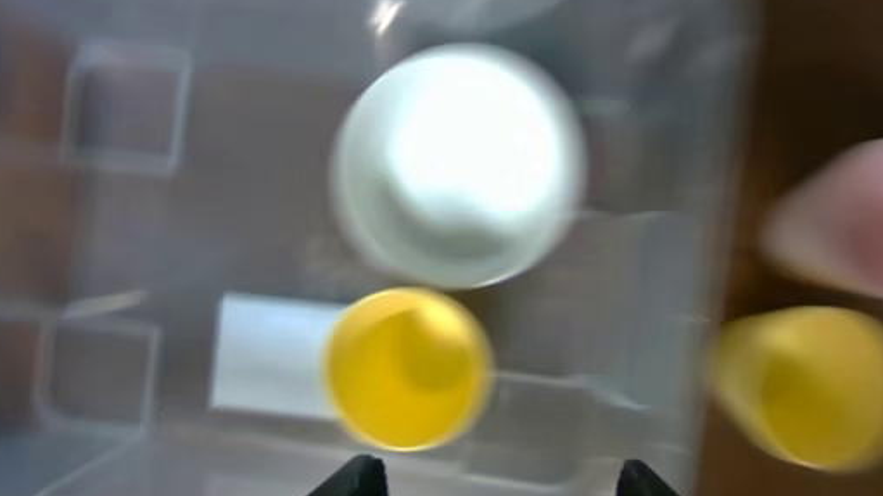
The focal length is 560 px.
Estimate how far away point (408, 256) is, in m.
0.305
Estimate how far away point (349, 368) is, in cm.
27.7
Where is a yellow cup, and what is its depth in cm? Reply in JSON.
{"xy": [816, 375], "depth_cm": 29.9}
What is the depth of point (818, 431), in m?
0.281
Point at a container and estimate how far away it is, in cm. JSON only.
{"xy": [140, 189], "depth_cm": 35.8}
